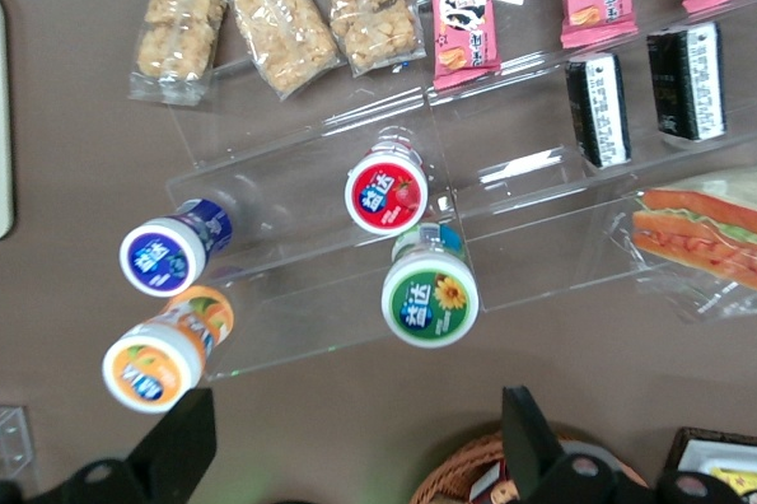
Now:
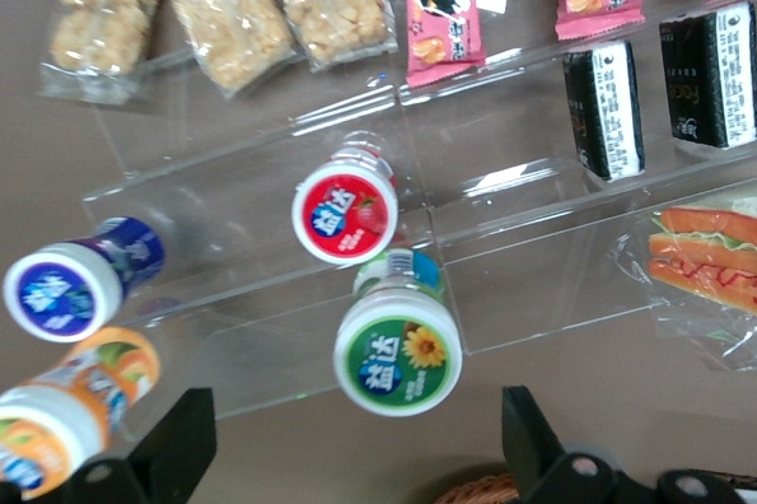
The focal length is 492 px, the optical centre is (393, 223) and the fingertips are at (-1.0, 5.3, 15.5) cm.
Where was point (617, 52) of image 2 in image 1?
[606, 63]
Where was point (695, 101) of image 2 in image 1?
[673, 101]
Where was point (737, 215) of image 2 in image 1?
[697, 194]
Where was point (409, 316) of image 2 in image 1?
[438, 269]
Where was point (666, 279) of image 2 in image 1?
[646, 248]
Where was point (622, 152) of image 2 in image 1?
[611, 144]
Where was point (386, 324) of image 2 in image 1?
[421, 275]
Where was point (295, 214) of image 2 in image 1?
[347, 194]
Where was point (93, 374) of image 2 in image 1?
[190, 319]
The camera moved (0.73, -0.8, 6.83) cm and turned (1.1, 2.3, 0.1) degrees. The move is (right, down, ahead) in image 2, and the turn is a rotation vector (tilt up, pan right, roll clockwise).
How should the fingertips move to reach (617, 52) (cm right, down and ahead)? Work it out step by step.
Match in image 1: (606, 63)
Lens distortion: small
With the camera's turn undone = (606, 63) rotated by (-1.1, -2.3, -0.1) degrees = (581, 76)
Shift in x = 581 - 617 = -36 px
Pixels from centre = 581 - 393 = 188 px
Depth = (focal length · move right - pixels from centre · move ahead) / shift = (492 · 0.73 - 188 · 6.83) / (-36) = (359.16 - 1284.04) / (-36) = -924.88 / (-36) = 25.7 cm
Right of the camera ≈ 11.8 cm
Down from the camera ≈ -9.0 cm
From the fingertips = (right, down, depth) - fingertips = (11.8, -9.0, 25.7) - (-1.0, 5.3, 15.5) = (12.8, -14.3, 10.2) cm
Between the fingers? no
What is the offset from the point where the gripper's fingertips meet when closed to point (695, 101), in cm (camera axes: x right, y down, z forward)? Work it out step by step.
Match in image 1: (673, 101)
Lens distortion: small
With the camera's turn undone = (673, 101) rotated by (-1.1, -2.3, -0.1) degrees = (646, 113)
Shift in x = 646 - 695 = -49 px
Pixels from centre = 646 - 393 = 253 px
Depth = (focal length · move right - pixels from centre · move ahead) / shift = (492 · 0.73 - 253 · 6.83) / (-49) = (359.16 - 1727.99) / (-49) = -1368.83 / (-49) = 27.9 cm
Right of the camera ≈ 17.3 cm
Down from the camera ≈ -7.1 cm
From the fingertips = (right, down, depth) - fingertips = (17.3, -7.1, 27.9) - (-1.0, 5.3, 15.5) = (18.3, -12.4, 12.4) cm
Between the fingers? no
